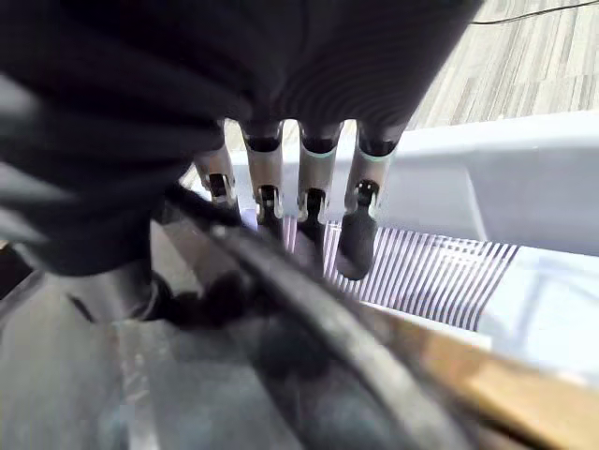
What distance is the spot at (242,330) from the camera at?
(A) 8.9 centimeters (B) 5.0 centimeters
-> A
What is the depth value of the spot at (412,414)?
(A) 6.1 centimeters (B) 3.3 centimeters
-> A
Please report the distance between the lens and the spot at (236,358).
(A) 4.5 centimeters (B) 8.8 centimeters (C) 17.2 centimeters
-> B
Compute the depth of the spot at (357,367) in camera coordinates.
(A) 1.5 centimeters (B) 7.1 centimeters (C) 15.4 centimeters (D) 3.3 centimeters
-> B
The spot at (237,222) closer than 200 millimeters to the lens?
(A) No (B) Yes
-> B
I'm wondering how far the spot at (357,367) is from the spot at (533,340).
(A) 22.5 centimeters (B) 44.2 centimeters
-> A
